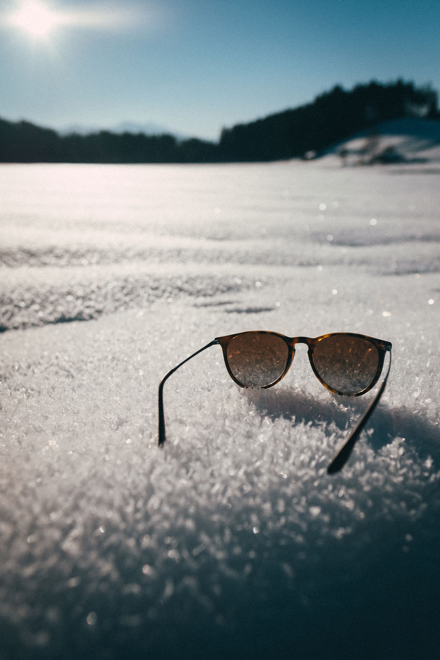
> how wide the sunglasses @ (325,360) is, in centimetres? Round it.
12cm.
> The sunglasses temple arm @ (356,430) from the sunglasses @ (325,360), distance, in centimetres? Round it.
10cm.
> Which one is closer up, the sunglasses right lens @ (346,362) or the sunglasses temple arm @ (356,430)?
The sunglasses temple arm.
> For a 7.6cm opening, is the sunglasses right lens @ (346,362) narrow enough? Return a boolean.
True
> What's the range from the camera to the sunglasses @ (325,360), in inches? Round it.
15in.
